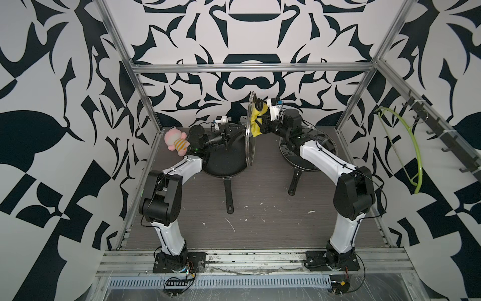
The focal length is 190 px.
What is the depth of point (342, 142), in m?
1.231
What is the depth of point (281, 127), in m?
0.746
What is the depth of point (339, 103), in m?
1.148
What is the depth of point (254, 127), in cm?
84.7
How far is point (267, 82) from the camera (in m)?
1.035
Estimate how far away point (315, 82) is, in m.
1.042
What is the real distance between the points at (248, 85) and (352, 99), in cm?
61.2
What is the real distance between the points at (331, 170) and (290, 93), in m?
0.666
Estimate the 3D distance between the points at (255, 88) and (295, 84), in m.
0.225
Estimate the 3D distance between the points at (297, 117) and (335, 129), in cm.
72.2
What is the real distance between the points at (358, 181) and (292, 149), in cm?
22.1
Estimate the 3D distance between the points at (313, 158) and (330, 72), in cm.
61.2
